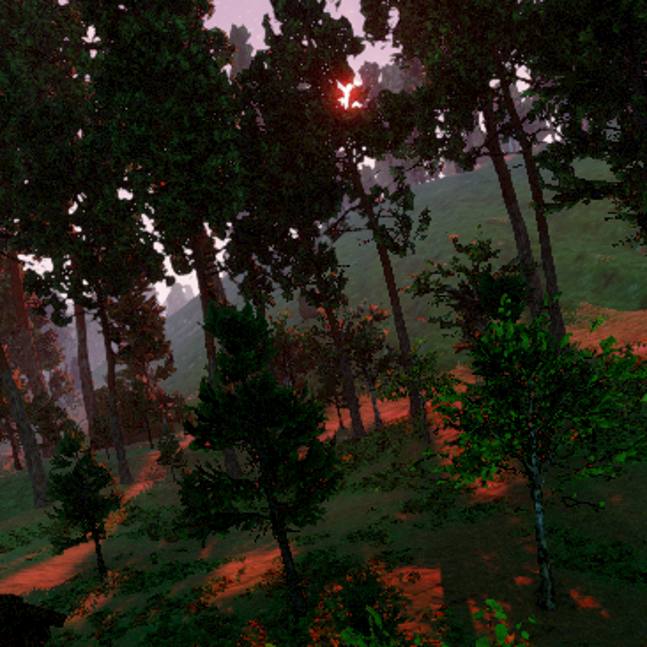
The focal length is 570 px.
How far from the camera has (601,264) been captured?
51842 millimetres

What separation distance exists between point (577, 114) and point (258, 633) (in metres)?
31.4

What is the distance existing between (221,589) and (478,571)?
853 centimetres

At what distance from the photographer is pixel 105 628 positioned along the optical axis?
1714 centimetres

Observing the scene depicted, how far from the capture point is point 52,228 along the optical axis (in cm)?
3413

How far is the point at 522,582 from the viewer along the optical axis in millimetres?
15061

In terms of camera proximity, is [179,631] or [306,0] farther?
[306,0]

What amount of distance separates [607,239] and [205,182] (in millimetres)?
44179

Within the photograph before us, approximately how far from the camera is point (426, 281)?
3697 centimetres

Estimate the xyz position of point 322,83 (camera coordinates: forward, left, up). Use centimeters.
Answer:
(4045, 0, 1550)

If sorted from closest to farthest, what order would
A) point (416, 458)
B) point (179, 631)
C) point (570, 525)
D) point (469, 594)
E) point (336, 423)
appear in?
point (469, 594), point (179, 631), point (570, 525), point (416, 458), point (336, 423)

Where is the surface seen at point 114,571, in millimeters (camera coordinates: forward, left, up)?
(23404, 9122, -10883)

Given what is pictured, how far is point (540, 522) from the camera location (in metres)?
13.8

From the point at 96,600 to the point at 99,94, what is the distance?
26.8 metres

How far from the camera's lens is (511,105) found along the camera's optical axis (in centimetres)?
3614

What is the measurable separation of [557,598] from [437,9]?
34113 millimetres

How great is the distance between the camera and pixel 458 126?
37.9 metres

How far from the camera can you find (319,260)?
3382 cm

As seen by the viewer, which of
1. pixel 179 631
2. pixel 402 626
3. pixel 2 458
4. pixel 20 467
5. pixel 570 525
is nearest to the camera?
pixel 402 626

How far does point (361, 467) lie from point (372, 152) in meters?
19.6

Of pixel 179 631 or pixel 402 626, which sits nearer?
pixel 402 626

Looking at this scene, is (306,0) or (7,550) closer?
(7,550)

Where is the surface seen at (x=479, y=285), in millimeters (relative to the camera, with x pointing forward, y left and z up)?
(21920, -5980, 1294)
